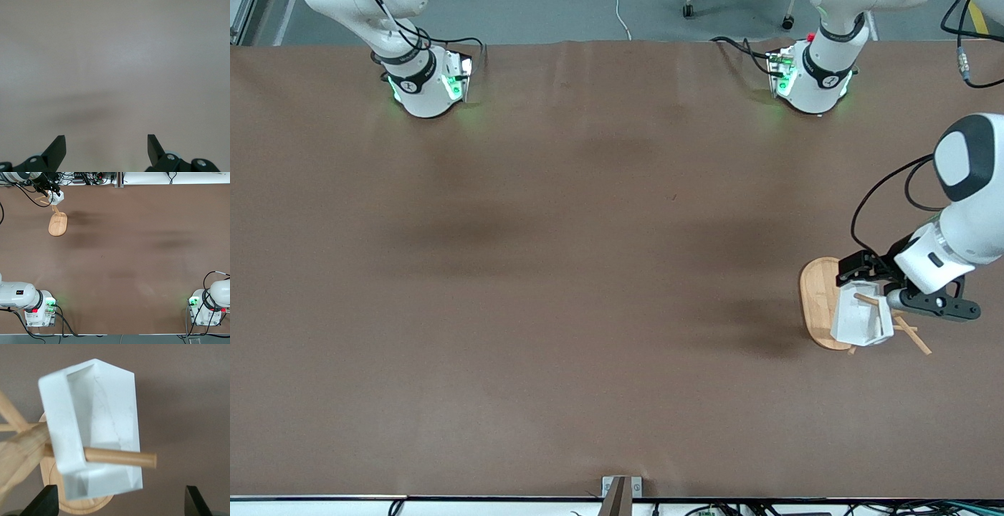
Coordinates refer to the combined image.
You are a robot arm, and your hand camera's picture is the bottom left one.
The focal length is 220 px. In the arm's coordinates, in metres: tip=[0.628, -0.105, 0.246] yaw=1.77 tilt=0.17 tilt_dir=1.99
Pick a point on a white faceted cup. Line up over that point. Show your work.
White faceted cup: pixel (106, 421)
Where the gripper would land: (108, 443)
Error right in the image: about -0.010 m
Error up in the image: about 0.059 m
Image right, in the arm's axes = (cos(yaw), sin(yaw)) = (cos(1.77), sin(1.77)) = (-0.198, 0.980)
Image up, in the arm's axes = (-sin(yaw), cos(yaw)) = (-0.980, -0.198)
Move = error right * image right + error up * image up = -0.010 * (-0.198, 0.980) + 0.059 * (-0.980, -0.198) = (-0.056, -0.021) m
New position = tip + move = (0.628, -0.105) + (-0.056, -0.021) = (0.572, -0.126) m
Distance to move = sqrt((-0.056)^2 + (-0.021)^2) = 0.060 m
Lined up before the move (within 0.02 m)? 0.060 >= 0.02, so no
